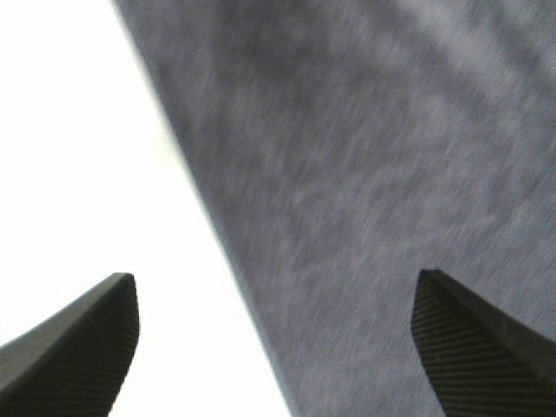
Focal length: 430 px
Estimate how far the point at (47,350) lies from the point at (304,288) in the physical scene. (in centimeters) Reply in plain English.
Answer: The direct distance between the point at (304,288) and the point at (47,350) works out to 20.7 cm.
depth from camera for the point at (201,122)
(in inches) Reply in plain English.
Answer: The distance from the camera to the point at (201,122) is 9.5 in.
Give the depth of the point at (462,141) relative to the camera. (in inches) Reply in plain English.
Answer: The point at (462,141) is at a depth of 10.2 in.
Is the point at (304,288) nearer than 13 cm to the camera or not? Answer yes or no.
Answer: No
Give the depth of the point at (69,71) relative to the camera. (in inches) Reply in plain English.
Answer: The depth of the point at (69,71) is 8.9 in.
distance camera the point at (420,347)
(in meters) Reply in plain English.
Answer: Seen from the camera, the point at (420,347) lies at a depth of 0.117 m.
